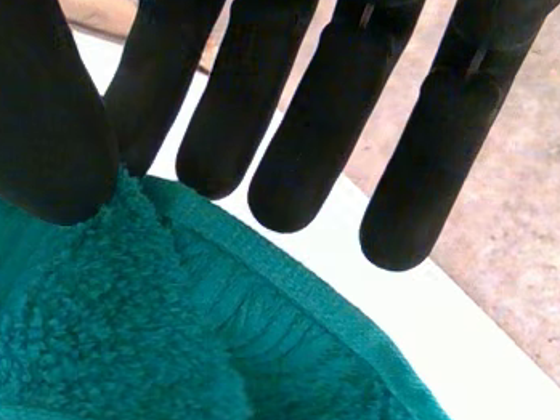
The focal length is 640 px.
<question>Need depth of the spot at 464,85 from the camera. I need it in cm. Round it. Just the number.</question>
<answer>14</answer>
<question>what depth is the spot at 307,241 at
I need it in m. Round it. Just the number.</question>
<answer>0.47</answer>
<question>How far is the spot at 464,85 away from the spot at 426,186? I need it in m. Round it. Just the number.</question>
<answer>0.02</answer>
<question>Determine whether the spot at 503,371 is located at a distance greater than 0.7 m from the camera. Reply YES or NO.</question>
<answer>NO</answer>
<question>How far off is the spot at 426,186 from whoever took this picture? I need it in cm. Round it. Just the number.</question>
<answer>14</answer>
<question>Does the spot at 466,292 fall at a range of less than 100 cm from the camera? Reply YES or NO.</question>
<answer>YES</answer>
